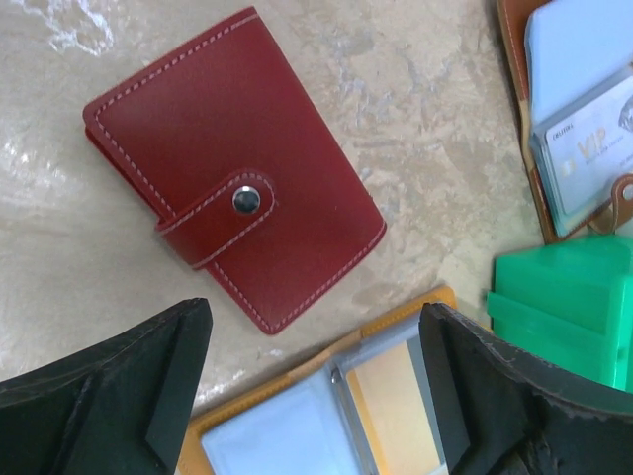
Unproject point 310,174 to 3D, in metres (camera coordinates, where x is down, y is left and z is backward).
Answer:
(-0.024, 0.002, -0.165)

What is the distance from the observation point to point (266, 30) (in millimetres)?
156

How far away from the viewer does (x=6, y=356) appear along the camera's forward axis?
15.5cm

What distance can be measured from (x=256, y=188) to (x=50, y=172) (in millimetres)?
72

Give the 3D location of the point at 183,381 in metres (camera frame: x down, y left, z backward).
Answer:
(0.042, 0.038, -0.124)

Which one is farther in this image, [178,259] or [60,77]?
[178,259]

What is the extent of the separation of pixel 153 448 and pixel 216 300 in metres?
0.083

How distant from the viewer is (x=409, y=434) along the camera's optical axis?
220 millimetres

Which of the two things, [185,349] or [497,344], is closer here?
[497,344]

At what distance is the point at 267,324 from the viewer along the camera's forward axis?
0.169 meters

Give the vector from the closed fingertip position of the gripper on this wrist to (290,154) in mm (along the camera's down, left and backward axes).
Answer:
(-56, 9, -12)

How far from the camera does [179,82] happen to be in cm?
14.2

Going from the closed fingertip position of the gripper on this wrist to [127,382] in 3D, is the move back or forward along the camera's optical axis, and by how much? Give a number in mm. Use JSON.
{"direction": "back", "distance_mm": 57}

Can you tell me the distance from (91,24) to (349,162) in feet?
0.367

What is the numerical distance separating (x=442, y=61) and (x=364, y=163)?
0.067 metres

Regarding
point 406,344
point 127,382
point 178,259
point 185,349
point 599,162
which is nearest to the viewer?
point 127,382

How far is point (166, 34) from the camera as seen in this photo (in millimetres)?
159

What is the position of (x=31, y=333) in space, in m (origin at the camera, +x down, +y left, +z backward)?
(0.035, 0.103, -0.157)

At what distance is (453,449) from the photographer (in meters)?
0.109

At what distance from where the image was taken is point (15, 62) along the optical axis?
143 millimetres

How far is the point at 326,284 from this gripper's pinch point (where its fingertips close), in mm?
28

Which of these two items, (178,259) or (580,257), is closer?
(178,259)

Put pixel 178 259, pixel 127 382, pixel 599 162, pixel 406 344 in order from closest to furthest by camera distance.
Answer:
pixel 127 382 → pixel 178 259 → pixel 406 344 → pixel 599 162

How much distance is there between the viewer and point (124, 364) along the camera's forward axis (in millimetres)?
90

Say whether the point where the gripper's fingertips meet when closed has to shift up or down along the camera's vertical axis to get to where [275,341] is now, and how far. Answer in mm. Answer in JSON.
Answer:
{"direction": "down", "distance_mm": 23}

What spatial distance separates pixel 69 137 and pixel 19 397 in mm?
110
